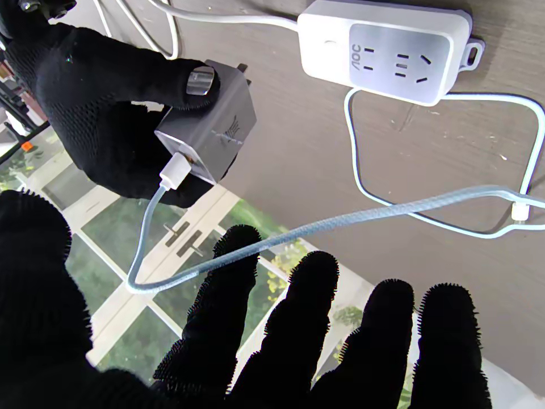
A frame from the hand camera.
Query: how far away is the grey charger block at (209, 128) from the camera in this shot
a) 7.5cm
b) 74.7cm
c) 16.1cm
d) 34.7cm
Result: c) 16.1cm
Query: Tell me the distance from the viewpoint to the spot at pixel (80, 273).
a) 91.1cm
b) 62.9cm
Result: b) 62.9cm
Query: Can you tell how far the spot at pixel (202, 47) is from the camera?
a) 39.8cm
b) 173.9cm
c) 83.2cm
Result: a) 39.8cm
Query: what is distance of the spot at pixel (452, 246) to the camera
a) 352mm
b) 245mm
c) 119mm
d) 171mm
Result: a) 352mm
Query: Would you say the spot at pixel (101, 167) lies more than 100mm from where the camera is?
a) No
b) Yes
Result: b) Yes
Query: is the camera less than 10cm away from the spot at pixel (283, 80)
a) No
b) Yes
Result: a) No
